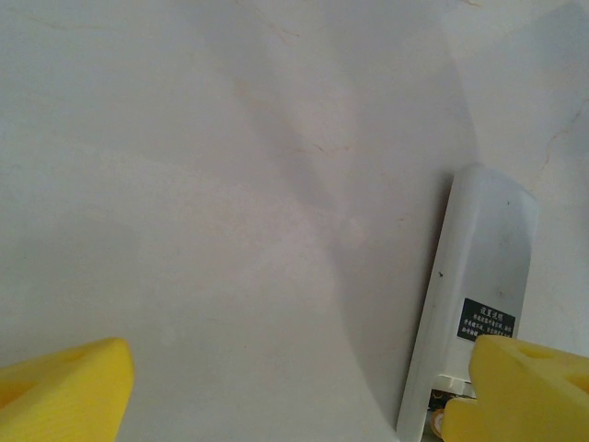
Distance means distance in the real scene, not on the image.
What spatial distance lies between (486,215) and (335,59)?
0.100 m

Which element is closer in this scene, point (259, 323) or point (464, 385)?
point (259, 323)

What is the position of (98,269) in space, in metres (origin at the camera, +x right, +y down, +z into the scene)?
(-0.057, 0.014, 0.105)

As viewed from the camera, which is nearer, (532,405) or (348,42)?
(532,405)

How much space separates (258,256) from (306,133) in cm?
5.3

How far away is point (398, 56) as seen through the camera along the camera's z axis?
17.5cm

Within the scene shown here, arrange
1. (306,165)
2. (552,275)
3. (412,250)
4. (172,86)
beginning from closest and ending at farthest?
(172,86) → (306,165) → (412,250) → (552,275)

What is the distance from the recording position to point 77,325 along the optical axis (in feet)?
0.331

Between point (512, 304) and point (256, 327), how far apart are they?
0.415 ft

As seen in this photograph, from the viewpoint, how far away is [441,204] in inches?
7.11

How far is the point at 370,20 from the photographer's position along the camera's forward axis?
0.550 ft

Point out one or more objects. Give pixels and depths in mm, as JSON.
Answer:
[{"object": "white table", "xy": [184, 184], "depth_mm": 119}]

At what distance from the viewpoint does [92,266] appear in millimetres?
104

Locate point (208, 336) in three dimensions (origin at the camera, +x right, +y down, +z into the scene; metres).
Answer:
(-0.028, 0.038, 0.119)

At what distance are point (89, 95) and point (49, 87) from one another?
0.010 meters

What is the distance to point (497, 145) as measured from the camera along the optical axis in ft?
0.689

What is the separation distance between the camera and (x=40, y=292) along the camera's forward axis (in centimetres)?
9.8

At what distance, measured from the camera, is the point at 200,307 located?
11.8cm
